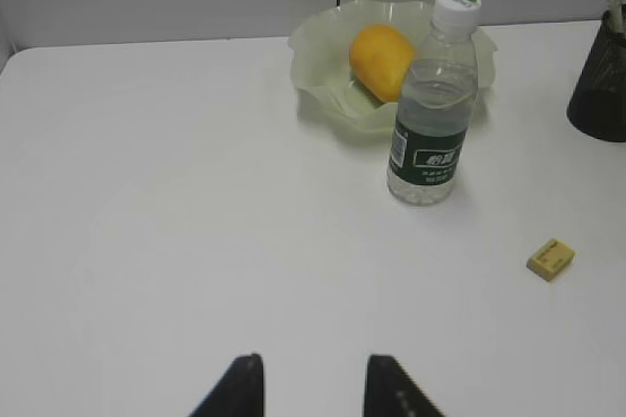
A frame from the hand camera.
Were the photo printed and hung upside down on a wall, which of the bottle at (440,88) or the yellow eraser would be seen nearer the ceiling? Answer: the yellow eraser
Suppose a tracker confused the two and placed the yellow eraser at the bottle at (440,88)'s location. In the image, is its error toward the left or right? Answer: left
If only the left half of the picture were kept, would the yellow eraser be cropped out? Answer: yes
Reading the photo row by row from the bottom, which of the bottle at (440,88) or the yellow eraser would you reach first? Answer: the yellow eraser
